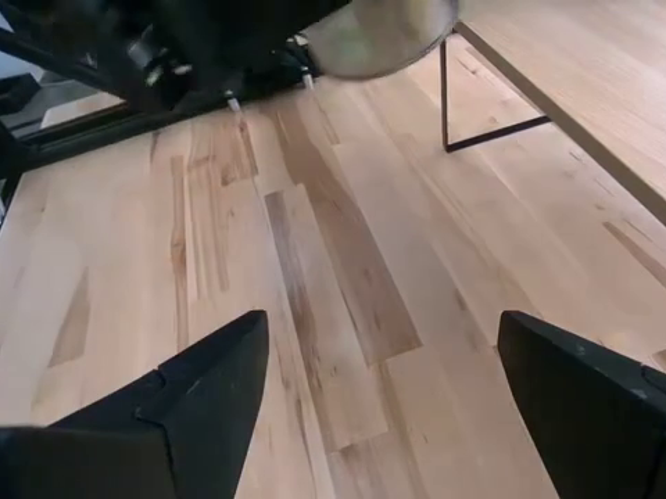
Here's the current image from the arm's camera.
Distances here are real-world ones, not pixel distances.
What is the distance between the point at column 189, row 21 and the point at column 107, row 222, measured point to point?

Approximately 398 mm.

In this image, is the point at column 462, row 265 over 200 mm away from the camera?

Yes.

Estimate depth: the point at column 379, row 121.

Approximately 542 mm.

If you measured straight from the point at column 379, row 121 to the point at column 322, row 32 with a ruler, what would you get?

Approximately 341 mm.

